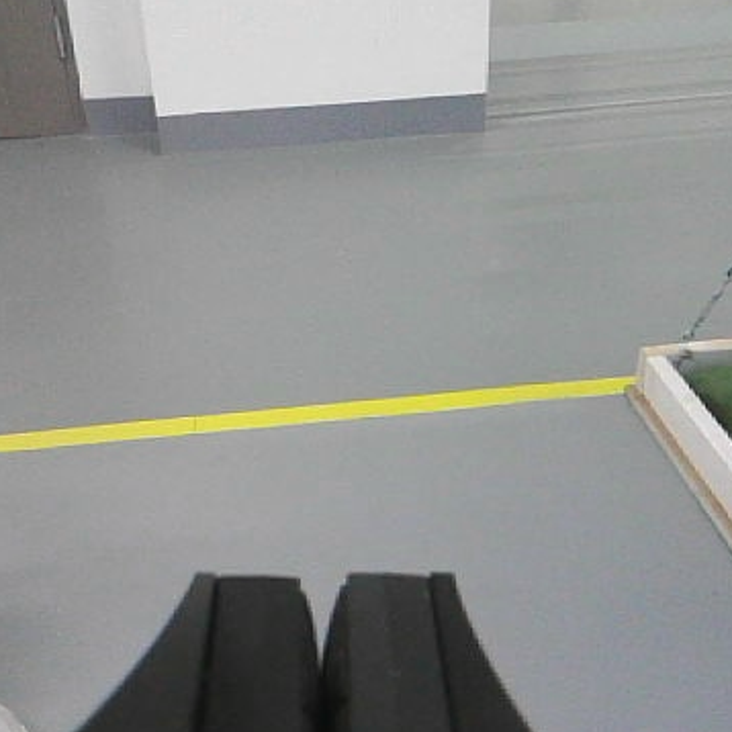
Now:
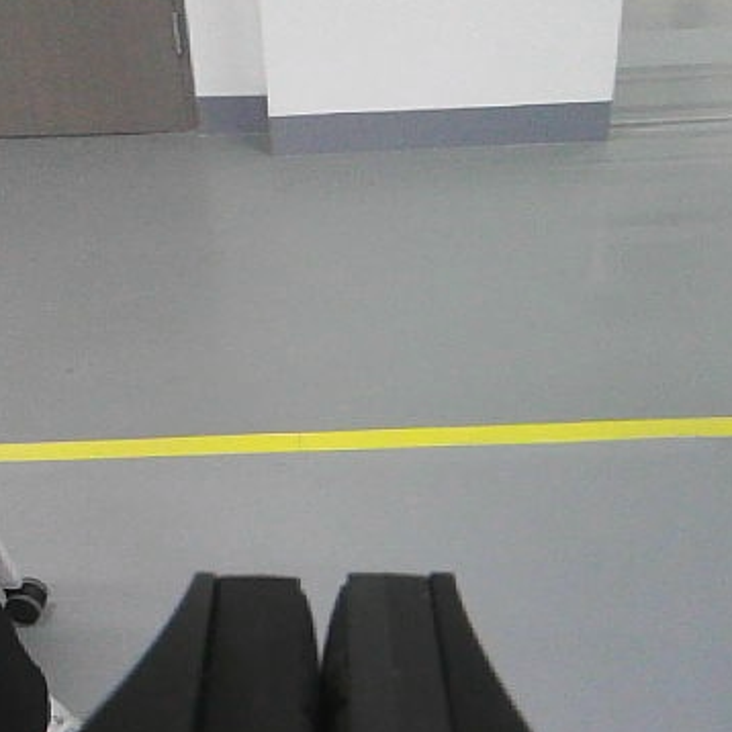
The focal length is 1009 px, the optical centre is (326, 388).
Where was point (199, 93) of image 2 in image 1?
[85, 95]
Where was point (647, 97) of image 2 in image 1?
[520, 88]
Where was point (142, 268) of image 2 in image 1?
[34, 268]
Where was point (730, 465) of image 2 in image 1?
[597, 421]
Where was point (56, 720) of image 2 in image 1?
out of view
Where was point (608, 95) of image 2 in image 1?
[482, 87]
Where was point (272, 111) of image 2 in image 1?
[160, 111]
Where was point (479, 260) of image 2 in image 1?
[364, 247]
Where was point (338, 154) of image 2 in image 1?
[226, 151]
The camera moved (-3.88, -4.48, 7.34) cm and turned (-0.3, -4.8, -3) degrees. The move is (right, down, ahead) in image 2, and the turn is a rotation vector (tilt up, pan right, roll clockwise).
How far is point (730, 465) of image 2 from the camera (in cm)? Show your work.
Match in image 1: (597, 421)
Lens distortion: small
With the camera's turn undone = (597, 421) rotated by (0.3, 4.8, 3) degrees = (688, 433)
Disparity in x = 688 − 730 = -42 px
Pixels from centre = 688 − 326 = 362 px
Depth = (focal length × move right − pixels from centre × move ahead) ÷ disparity = (1009 × (-3.88) − 362 × 7.34) ÷ (-42) = (-3914.92 − 2657.08) ÷ (-42) = -6572 ÷ (-42) = 156.5 cm
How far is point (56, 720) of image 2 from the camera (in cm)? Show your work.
Match in image 1: out of view, so can't triangulate
Depth by eye ≈ 114.4 cm
